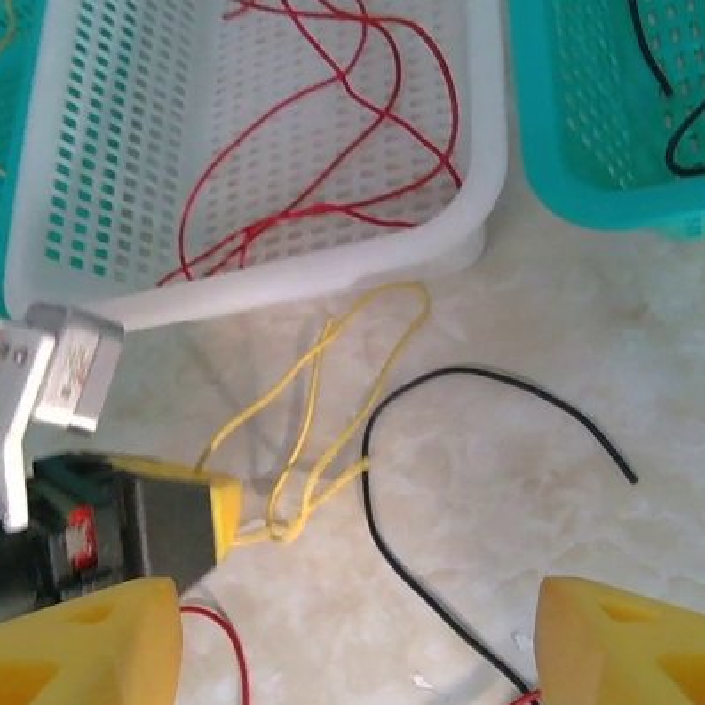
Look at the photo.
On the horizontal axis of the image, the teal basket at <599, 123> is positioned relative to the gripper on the right.
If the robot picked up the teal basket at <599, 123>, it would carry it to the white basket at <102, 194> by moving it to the left in the frame.
